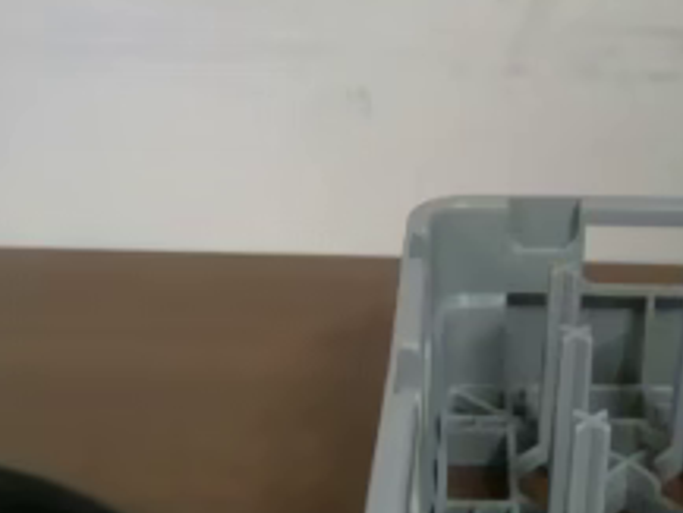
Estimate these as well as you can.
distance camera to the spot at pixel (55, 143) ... 64.0 centimetres
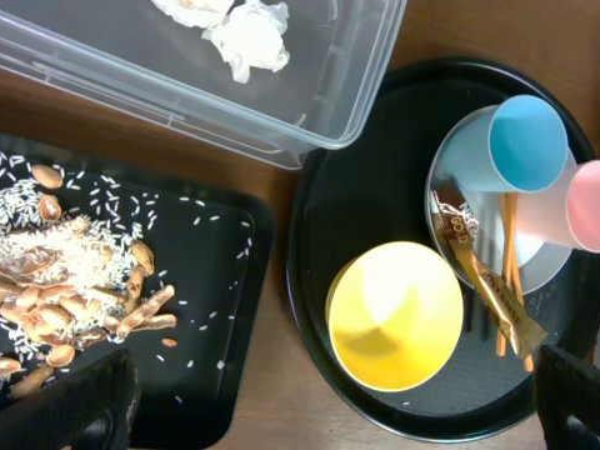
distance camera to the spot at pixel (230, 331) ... 33.5 centimetres
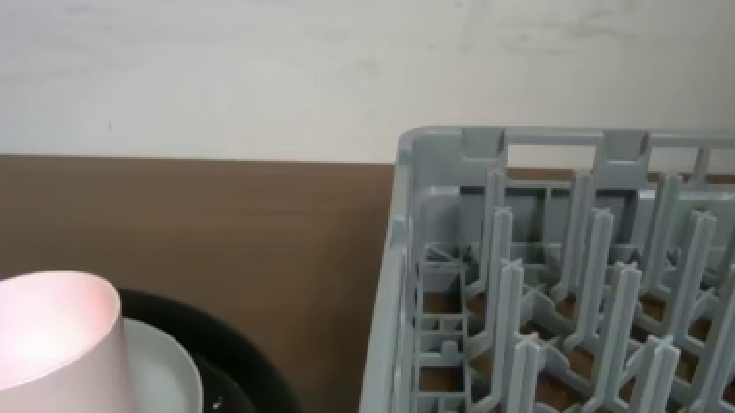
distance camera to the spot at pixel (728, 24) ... 54.0 centimetres
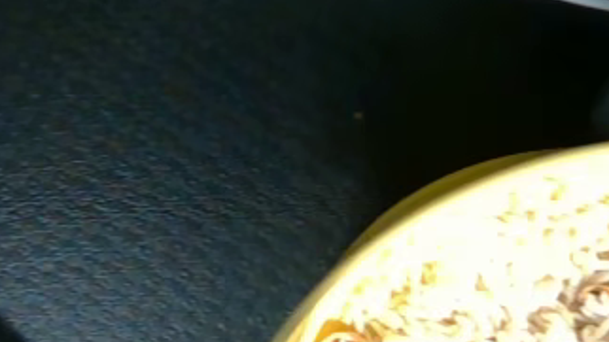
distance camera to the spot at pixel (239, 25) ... 11.9 centimetres
